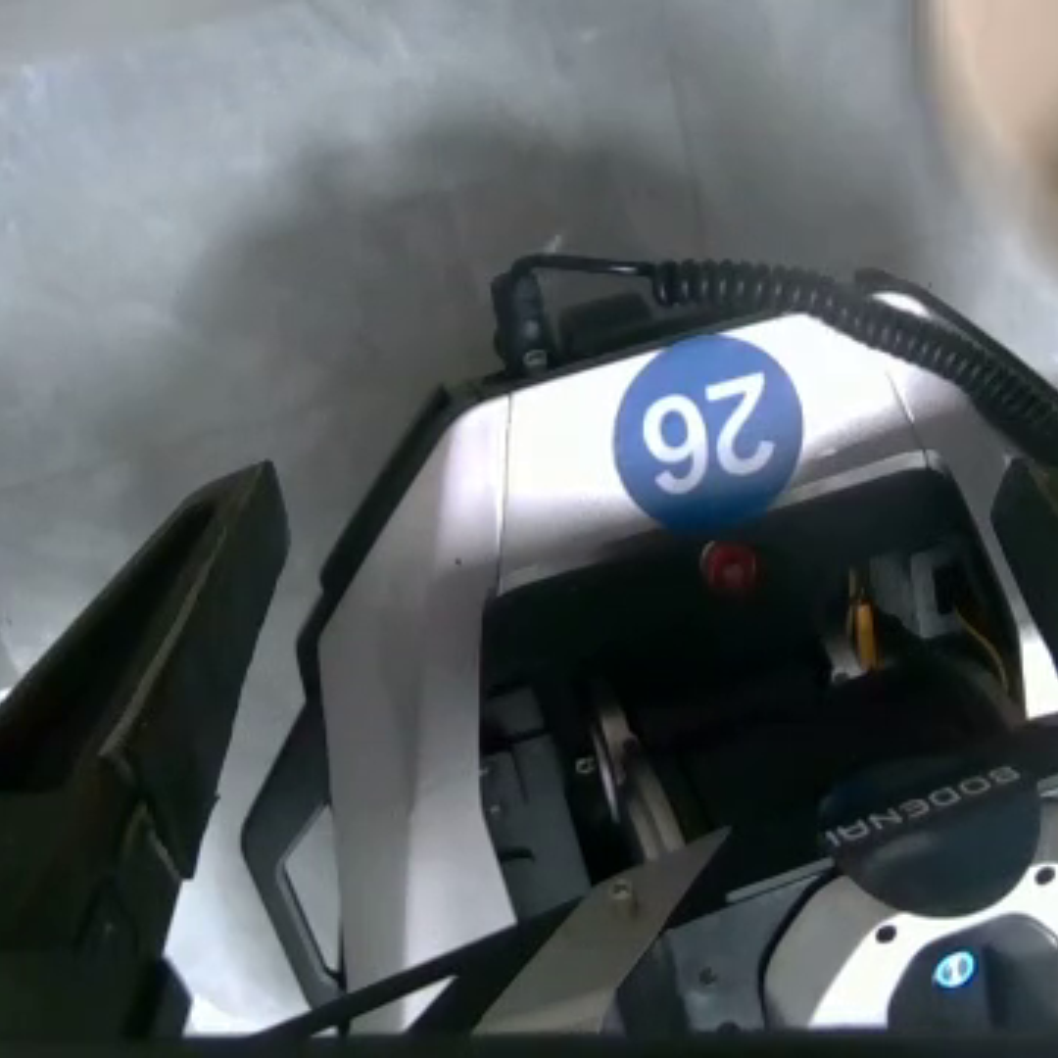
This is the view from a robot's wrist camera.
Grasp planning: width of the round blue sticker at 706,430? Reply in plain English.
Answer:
A grasp on the round blue sticker at 706,430 requires a jaw opening of about 9.7 cm.
